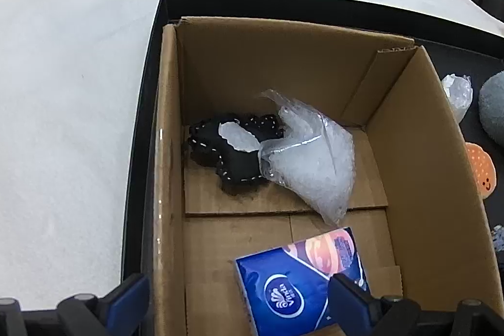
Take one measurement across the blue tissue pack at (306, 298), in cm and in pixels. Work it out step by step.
True span ≈ 5.1 cm
Endpoints: (290, 244), (316, 330)
Apparent span = √((316 - 290)² + (330 - 244)²) = 90 px
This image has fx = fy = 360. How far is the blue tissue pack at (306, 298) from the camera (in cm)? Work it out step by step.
Depth = focal length · true span / apparent span = 360 · 5.1 / 90 = 20.4 cm
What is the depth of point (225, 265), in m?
0.22
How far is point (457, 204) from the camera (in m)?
0.17
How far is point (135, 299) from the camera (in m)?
0.12
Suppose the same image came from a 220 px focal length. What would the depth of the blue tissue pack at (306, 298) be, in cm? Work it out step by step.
Depth = focal length · true span / apparent span = 220 · 5.1 / 90 = 12.5 cm
